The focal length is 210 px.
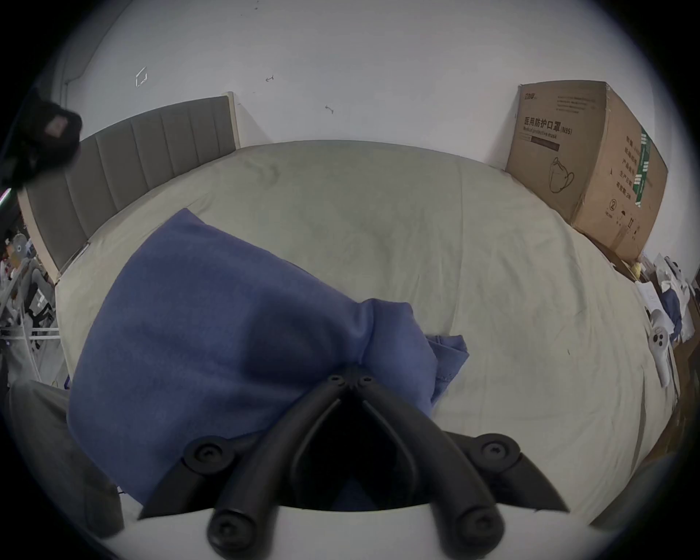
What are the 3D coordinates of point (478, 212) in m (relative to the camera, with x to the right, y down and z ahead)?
(0.210, -0.111, 0.287)

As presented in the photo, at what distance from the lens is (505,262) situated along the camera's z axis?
0.20 m

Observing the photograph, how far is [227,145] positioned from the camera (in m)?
0.88

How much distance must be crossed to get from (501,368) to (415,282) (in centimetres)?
9.9

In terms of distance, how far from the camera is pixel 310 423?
0.06 meters

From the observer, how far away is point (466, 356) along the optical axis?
11.4cm

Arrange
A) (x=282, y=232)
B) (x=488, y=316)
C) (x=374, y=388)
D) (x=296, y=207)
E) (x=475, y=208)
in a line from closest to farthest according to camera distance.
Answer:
1. (x=374, y=388)
2. (x=488, y=316)
3. (x=282, y=232)
4. (x=296, y=207)
5. (x=475, y=208)

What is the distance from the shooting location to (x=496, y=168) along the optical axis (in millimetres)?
743

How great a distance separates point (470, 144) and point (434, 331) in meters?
1.08

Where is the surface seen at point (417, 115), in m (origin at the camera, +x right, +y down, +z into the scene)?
(0.322, -0.779, 0.740)

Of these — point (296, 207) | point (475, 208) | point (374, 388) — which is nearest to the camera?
point (374, 388)

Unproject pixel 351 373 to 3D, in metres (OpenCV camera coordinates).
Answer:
(0.001, 0.047, 0.098)

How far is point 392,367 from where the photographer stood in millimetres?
98

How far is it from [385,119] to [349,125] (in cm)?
18.2

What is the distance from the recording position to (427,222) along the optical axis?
0.25 m

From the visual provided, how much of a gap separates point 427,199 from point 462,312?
22.3 centimetres

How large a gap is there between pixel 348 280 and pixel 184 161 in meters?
1.05

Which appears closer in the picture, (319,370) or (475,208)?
(319,370)

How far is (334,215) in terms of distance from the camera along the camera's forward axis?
25.0 centimetres

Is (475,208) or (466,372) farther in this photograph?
(475,208)

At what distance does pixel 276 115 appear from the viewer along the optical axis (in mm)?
851

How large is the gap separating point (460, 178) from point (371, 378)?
0.55 m

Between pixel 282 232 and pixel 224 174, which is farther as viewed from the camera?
pixel 224 174
